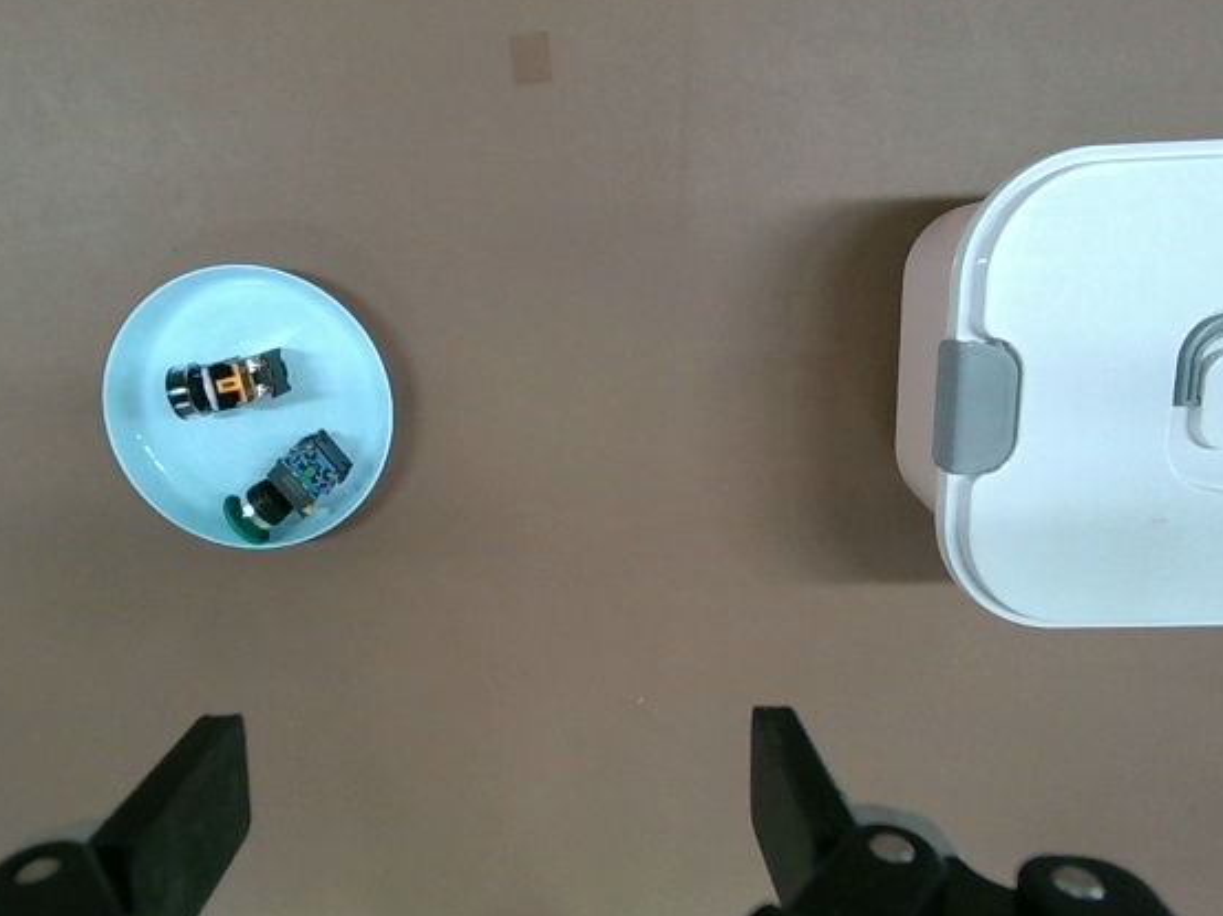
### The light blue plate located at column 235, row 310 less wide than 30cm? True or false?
True

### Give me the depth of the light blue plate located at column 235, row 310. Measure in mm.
Roughly 544mm from the viewpoint.

